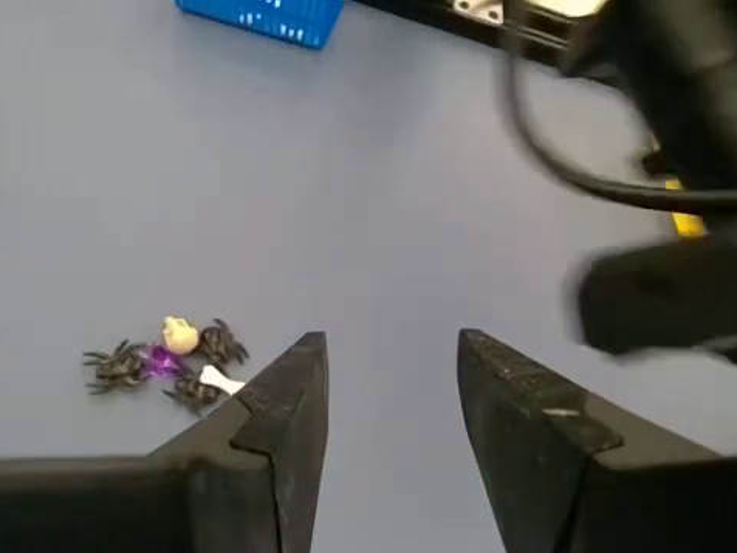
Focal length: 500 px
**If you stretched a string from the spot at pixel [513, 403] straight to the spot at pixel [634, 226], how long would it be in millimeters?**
394

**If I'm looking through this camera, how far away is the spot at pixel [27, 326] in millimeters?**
244

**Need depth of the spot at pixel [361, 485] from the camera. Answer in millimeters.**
251

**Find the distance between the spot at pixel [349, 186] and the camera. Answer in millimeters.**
355

